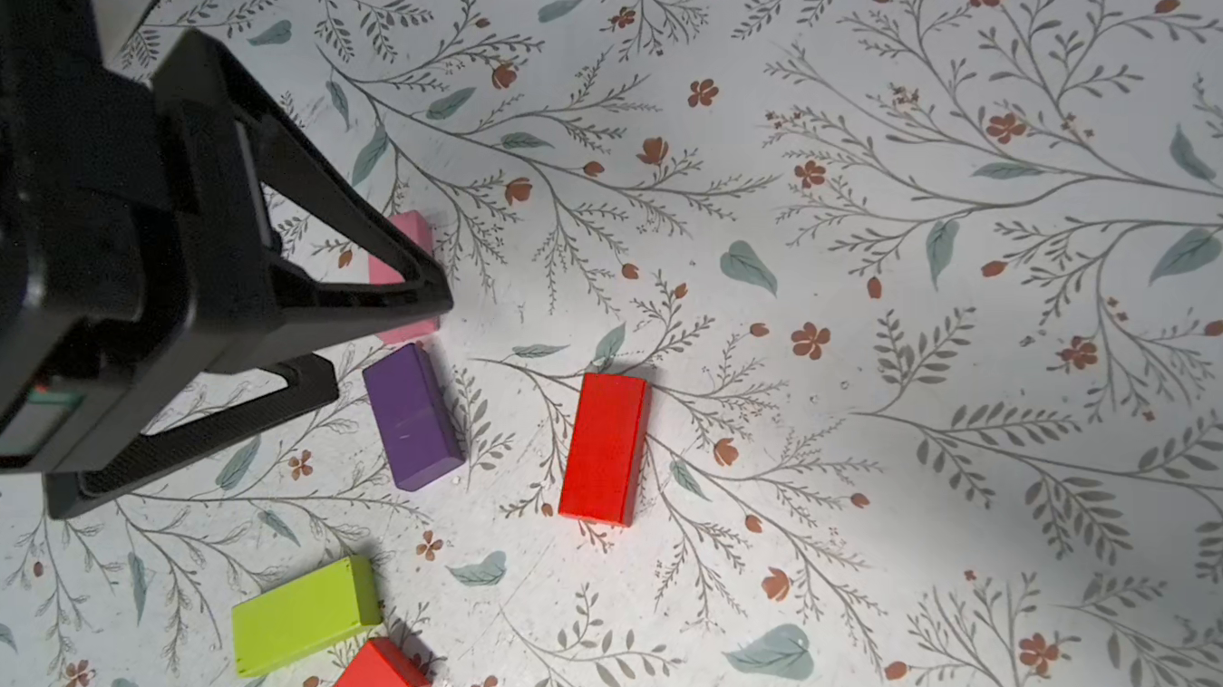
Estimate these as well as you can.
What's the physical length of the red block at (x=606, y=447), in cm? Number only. 6.0
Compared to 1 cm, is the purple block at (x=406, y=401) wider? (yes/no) Yes.
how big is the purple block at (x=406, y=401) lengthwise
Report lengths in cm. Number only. 6.2
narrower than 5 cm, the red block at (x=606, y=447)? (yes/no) Yes.
